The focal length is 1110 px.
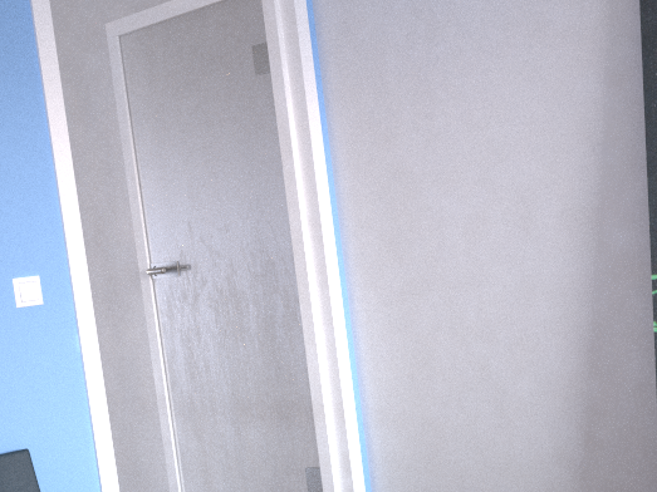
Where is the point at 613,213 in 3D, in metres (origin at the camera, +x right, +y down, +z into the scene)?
(0.80, -0.09, 3.10)

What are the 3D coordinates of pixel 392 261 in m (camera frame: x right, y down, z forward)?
(0.22, 0.05, 3.74)

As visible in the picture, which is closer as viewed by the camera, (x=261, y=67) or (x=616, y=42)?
(x=616, y=42)

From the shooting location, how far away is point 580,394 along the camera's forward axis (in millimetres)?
3228

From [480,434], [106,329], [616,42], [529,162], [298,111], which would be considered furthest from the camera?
[106,329]

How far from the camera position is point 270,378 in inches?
160

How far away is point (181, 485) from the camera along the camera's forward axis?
4.46m

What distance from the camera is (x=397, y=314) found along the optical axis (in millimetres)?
3740

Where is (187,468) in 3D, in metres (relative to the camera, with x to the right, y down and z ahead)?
(-0.56, 0.89, 4.43)

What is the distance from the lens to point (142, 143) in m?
4.43

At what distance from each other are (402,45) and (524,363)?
1090 mm

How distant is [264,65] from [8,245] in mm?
1255

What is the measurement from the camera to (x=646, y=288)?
304cm

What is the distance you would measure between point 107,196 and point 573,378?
2472mm

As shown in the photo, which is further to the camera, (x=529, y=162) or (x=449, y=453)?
(x=449, y=453)

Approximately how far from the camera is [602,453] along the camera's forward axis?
3.19m

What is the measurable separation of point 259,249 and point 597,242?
53.1 inches

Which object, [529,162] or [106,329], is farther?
[106,329]

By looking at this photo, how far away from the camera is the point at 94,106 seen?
494cm

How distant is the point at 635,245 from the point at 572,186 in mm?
262

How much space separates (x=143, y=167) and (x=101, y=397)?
145cm

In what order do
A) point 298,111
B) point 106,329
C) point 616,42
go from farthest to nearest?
point 106,329, point 298,111, point 616,42

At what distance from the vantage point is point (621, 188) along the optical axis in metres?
3.08
